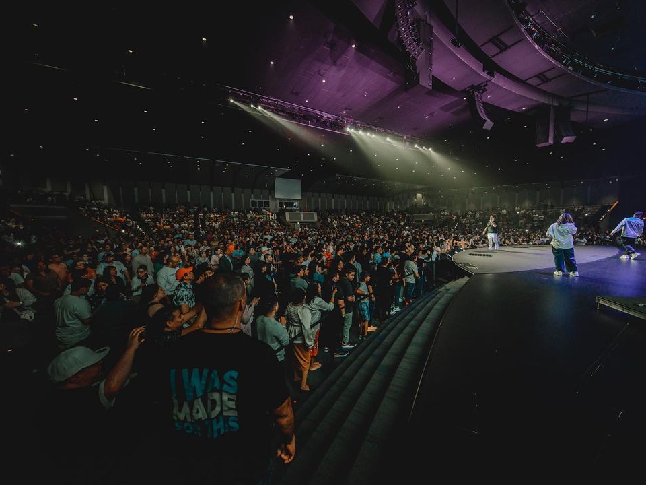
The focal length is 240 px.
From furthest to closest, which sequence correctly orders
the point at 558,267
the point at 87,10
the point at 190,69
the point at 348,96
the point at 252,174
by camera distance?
1. the point at 252,174
2. the point at 348,96
3. the point at 190,69
4. the point at 87,10
5. the point at 558,267

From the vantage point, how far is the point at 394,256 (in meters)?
6.11

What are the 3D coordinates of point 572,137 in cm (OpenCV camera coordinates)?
(989, -414, 889)

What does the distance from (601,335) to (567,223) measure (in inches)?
135

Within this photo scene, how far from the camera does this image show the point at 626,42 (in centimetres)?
677

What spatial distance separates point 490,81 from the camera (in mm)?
7563

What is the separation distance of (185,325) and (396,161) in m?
19.1

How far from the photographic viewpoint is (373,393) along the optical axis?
224 centimetres

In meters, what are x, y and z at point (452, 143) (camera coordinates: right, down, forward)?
(8.01, -6.08, 14.28)

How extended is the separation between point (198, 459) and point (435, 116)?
13.3 metres

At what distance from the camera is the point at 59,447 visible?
62.4 inches

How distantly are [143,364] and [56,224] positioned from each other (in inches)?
670

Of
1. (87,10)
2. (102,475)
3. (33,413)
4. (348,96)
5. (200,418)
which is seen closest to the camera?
(200,418)

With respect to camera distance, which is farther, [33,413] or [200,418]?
[33,413]

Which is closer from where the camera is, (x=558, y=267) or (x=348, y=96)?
(x=558, y=267)

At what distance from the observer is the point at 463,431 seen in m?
1.38

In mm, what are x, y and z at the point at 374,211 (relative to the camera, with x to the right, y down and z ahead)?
(6982, -4142, 31455)

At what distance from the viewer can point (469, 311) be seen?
125 inches

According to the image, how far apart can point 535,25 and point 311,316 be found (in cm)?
944

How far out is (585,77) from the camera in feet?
24.8

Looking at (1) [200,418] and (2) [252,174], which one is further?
(2) [252,174]

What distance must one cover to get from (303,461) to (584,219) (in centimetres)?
2600

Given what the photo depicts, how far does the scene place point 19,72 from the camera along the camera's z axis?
25.1 ft
